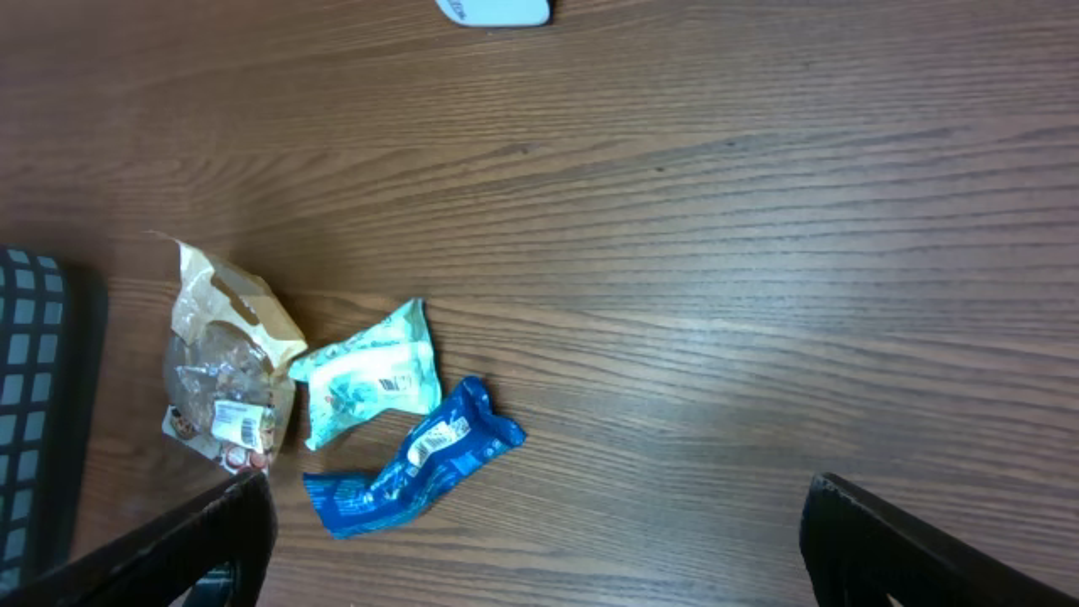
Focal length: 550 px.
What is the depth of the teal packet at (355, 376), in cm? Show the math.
Physical size ≈ 9.7 cm
Opposite edges: (308, 392), (432, 352)
Size in the image = √((432 − 308)² + (392 − 352)²) = 130 px
Distance from the camera = focal length × physical size / size in the image = 550 × 9.7 / 130 = 41.0 cm
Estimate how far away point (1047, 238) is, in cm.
28.9
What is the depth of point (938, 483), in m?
0.297
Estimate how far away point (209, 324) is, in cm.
43.2
